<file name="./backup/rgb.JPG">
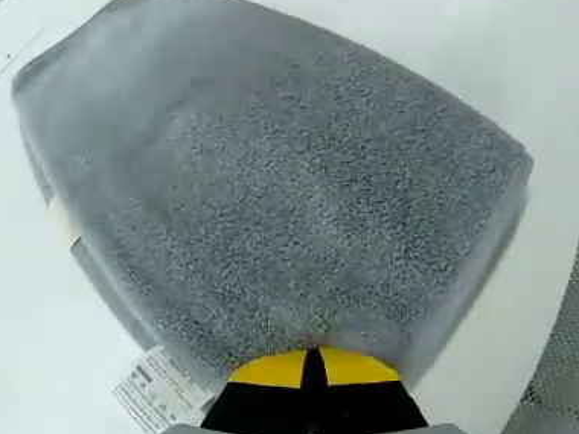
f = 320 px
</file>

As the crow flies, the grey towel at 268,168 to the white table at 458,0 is 0.238 metres.
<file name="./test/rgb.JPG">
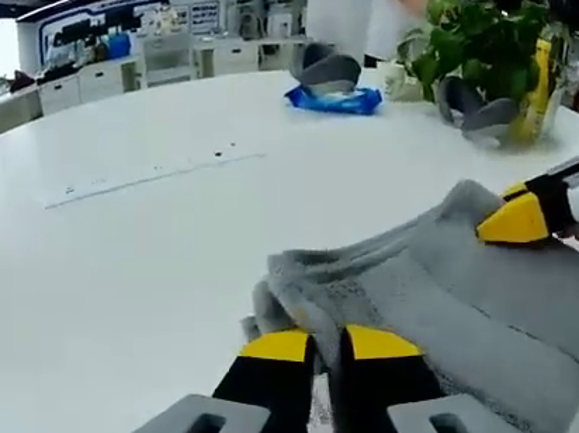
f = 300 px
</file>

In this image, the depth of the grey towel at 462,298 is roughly 0.134 metres.
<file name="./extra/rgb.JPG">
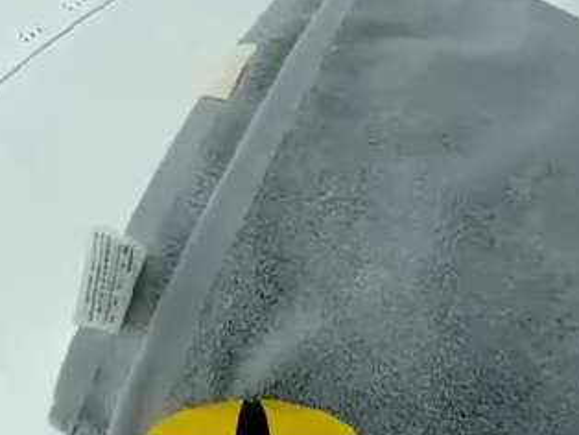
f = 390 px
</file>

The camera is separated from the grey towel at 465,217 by 0.139 metres.
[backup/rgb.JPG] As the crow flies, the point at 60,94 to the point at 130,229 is 0.151 metres.
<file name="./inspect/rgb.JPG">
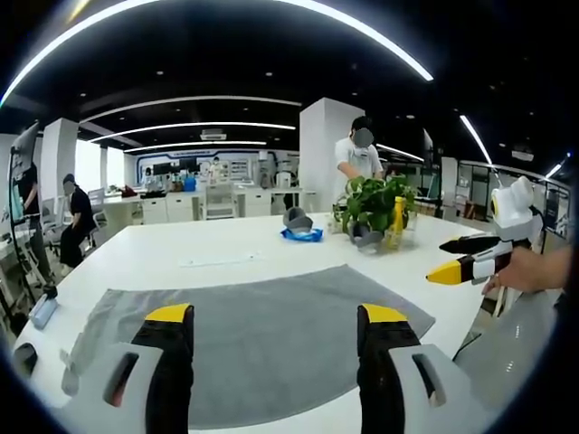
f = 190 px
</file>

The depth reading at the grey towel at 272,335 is 0.288 metres.
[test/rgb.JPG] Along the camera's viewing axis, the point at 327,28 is 2.856 metres out.
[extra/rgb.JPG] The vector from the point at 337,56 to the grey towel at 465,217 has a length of 0.099 metres.
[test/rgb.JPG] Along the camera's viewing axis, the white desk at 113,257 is 0.214 metres out.
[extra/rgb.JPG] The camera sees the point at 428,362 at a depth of 0.117 metres.
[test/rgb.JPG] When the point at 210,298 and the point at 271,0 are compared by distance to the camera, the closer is the point at 210,298.
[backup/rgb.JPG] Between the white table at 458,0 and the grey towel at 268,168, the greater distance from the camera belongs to the white table.
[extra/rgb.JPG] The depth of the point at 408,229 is 0.138 metres.
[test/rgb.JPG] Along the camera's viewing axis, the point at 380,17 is 1.114 metres out.
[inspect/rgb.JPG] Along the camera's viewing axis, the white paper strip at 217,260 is 0.584 metres out.
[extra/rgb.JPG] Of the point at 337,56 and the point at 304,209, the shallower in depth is the point at 304,209.
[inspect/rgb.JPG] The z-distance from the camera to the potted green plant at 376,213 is 0.694 metres.
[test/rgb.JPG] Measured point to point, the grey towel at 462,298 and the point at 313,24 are 3.782 metres apart.
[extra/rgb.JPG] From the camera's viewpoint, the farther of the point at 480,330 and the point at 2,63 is the point at 2,63.
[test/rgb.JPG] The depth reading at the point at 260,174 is 0.320 metres.
